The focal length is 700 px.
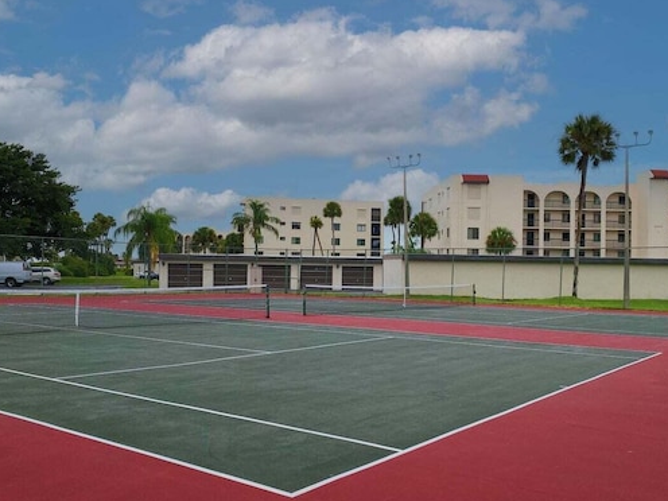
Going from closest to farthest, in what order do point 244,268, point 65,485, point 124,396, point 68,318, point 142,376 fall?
point 65,485
point 124,396
point 142,376
point 68,318
point 244,268

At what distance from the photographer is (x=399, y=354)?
14.8m

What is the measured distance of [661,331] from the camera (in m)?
21.8

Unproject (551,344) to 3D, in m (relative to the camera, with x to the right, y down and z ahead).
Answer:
(5.47, 2.36, 17.45)

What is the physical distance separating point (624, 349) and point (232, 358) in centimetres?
934

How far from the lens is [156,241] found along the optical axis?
218 ft

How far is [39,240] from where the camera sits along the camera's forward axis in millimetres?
40393

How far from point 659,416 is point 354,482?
481 centimetres

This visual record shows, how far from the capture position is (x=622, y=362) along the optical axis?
45.7 ft

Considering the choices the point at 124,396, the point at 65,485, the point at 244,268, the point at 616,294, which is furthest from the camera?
the point at 244,268

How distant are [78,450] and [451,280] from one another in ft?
132

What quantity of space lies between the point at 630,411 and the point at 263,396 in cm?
490

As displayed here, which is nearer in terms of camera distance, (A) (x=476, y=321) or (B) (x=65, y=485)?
(B) (x=65, y=485)

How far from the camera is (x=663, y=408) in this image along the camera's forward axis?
9.14 meters

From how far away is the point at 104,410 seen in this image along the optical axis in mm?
8681

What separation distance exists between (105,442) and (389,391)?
4.43 metres

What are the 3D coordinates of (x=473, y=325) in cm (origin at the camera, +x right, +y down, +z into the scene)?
(460, 247, 2302)

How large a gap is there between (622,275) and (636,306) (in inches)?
267

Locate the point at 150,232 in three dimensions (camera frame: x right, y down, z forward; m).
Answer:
(-17.49, -1.70, 67.97)

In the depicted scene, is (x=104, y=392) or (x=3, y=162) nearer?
(x=104, y=392)

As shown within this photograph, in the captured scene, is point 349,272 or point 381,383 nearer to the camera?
point 381,383

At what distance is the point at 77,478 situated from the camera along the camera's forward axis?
5.94 meters

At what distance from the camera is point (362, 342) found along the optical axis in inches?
677
